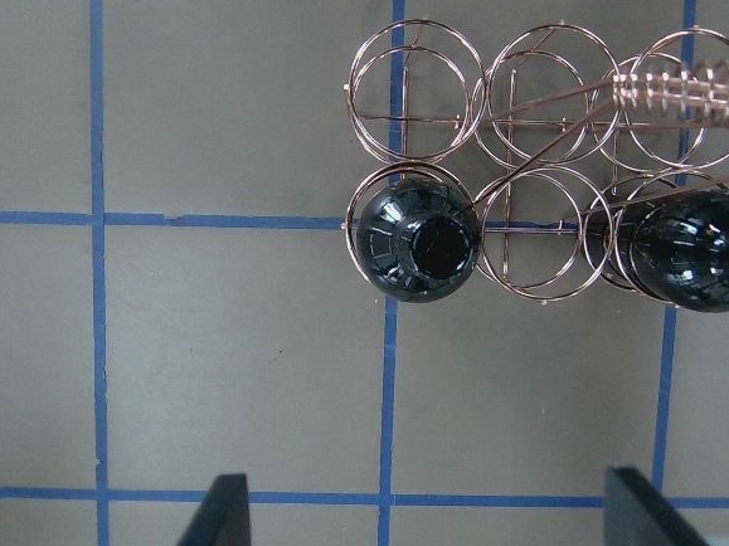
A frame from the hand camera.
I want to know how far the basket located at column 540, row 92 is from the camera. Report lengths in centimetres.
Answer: 47.0
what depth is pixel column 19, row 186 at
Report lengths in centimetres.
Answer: 48.4
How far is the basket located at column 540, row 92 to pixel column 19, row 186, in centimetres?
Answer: 43.4
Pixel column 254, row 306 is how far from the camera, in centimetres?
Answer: 49.2
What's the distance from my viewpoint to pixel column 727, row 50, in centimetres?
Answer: 46.4
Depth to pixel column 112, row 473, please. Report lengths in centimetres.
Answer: 51.0
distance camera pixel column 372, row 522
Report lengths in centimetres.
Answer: 51.1
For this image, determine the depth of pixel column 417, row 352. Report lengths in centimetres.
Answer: 49.4
